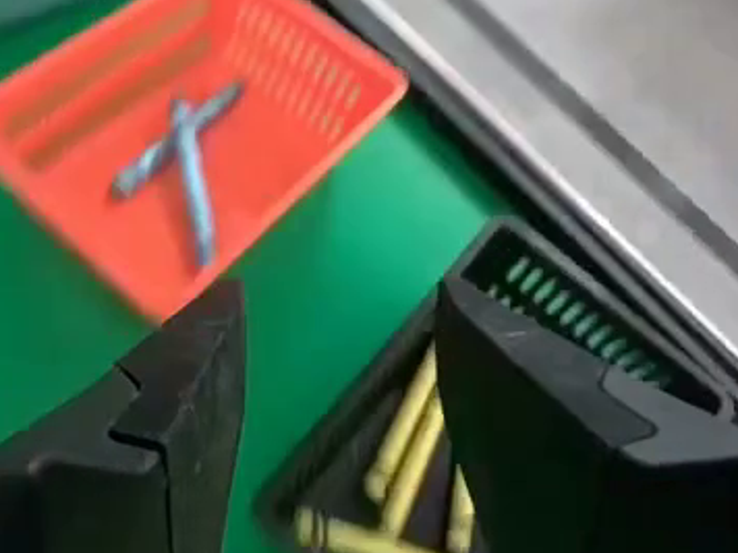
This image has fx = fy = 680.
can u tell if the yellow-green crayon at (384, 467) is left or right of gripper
Right
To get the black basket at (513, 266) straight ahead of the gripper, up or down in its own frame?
Down
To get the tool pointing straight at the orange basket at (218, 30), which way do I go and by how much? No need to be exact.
Left by 2 inches; up by 1 inch
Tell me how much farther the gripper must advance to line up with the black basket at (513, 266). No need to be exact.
Roughly 6 inches
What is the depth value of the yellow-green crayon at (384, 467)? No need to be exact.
Roughly 10 inches
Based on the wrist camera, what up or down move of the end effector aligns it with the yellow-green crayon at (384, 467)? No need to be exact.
Down by 5 inches
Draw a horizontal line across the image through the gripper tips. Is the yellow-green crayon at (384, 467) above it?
No
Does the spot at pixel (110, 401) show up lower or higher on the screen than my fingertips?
Lower
